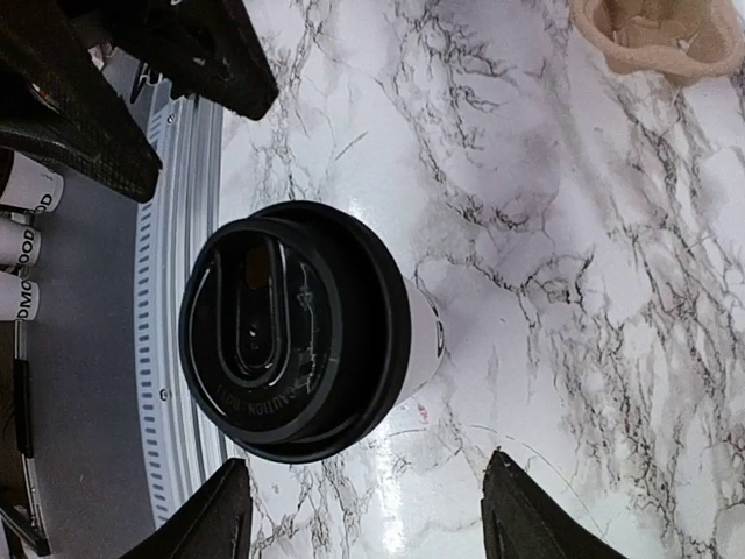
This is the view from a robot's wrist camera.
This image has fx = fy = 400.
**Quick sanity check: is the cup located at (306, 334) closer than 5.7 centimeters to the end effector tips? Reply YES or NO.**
YES.

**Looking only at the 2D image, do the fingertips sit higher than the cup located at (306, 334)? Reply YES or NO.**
NO.

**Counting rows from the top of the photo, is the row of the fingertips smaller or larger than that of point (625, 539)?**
Smaller.

